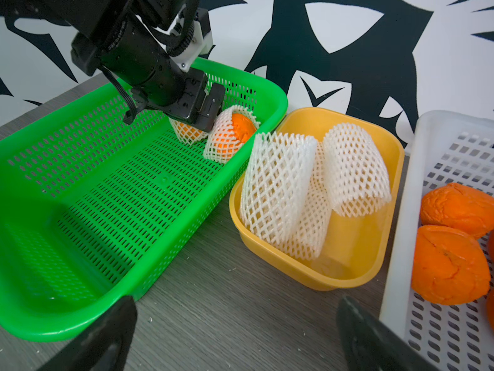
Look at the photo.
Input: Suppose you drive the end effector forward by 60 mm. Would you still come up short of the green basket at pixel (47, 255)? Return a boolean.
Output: True
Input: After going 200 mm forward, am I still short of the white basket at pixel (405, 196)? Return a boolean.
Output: False
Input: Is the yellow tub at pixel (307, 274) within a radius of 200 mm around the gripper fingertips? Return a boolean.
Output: True
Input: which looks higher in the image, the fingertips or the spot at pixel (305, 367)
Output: The fingertips
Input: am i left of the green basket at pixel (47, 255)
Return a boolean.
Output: False
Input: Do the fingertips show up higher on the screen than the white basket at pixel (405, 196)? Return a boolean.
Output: False
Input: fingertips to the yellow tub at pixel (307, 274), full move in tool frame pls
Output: Right by 60 mm, down by 65 mm, forward by 74 mm
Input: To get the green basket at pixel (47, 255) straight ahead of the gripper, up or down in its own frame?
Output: Down
